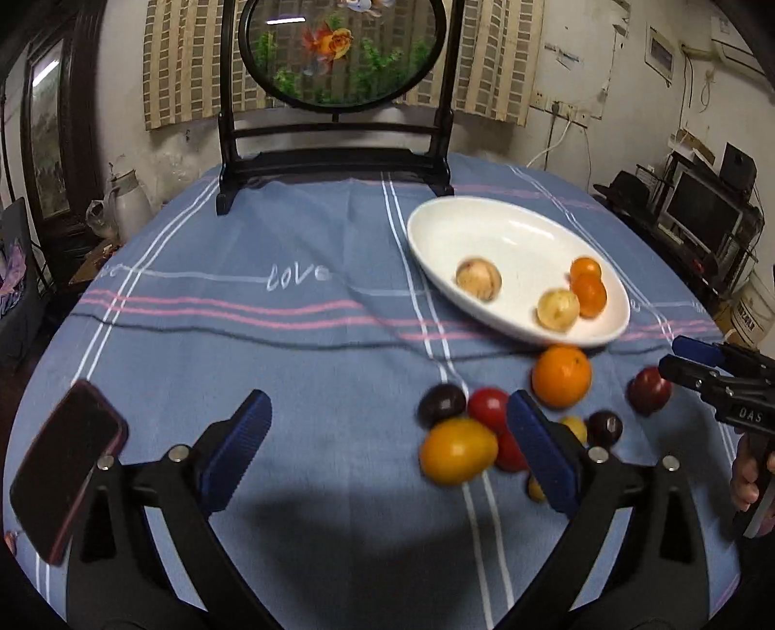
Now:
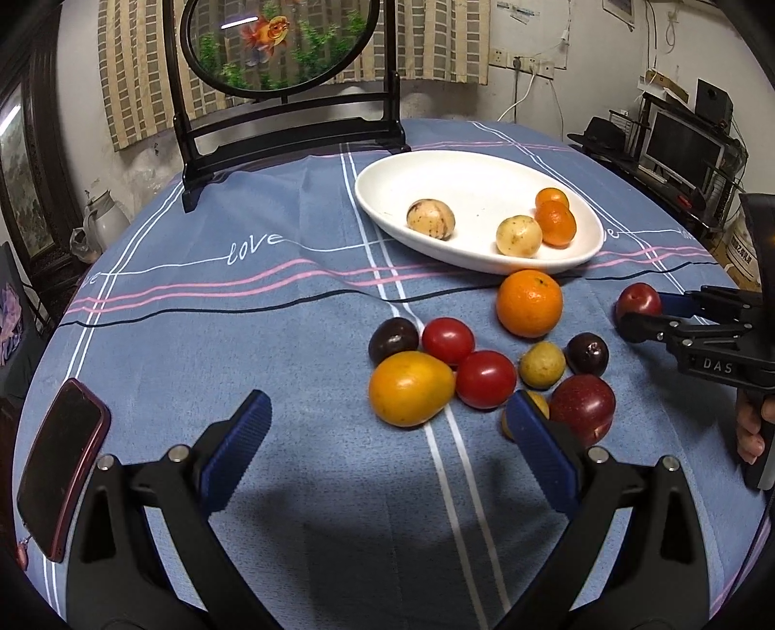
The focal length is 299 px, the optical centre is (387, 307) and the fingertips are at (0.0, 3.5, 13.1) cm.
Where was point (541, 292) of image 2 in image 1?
[576, 371]
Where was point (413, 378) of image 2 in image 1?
[465, 448]
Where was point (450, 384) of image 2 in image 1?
[494, 452]
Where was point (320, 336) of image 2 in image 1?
[369, 388]
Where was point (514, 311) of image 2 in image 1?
[550, 385]
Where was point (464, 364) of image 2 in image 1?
[504, 432]
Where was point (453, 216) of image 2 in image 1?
[501, 280]
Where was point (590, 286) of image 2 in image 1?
[612, 360]
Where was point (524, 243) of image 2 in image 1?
[565, 318]
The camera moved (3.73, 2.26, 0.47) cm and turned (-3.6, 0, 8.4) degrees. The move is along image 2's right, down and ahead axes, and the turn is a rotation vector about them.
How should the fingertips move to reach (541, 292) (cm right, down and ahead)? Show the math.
Match in image 1: (576, 371)
Lens distortion: too large to triangulate
Depth ~ 16.4 cm
Right of the camera ~ 9.4 cm
Down from the camera ~ -0.9 cm
From the fingertips = (right, down, depth) - fingertips = (9.4, -0.9, 16.4) - (0.0, 3.5, 13.1) = (9.4, -4.4, 3.3) cm
Is that point where the fingertips would close? no
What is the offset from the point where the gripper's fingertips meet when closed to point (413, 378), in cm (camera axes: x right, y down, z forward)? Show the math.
Match in image 1: (465, 448)
Lens distortion: too large to triangulate
Depth ~ 12.9 cm
Right of the camera = (x - centre x) * depth / focal length = (413 - 387) * 12.9 / 299 = 1.1 cm
Down from the camera = (y - centre y) * depth / focal length = (378 - 307) * 12.9 / 299 = 3.1 cm
From the fingertips = (right, down, depth) - fingertips = (1.1, 3.1, 12.9) - (0.0, 3.5, 13.1) = (1.1, -0.4, -0.2) cm
Is that point where the fingertips would close? yes
